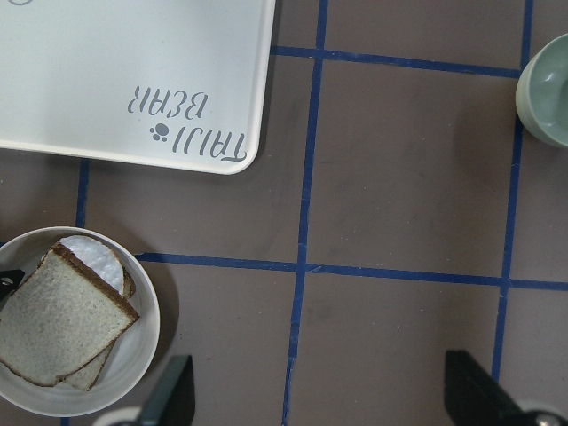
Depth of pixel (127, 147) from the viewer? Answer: 450 millimeters
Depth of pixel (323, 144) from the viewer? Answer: 462 millimeters
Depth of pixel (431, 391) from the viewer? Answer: 476 millimeters
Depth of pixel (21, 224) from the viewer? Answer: 449 millimeters
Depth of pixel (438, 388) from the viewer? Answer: 477 millimeters
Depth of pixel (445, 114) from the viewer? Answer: 468 millimeters
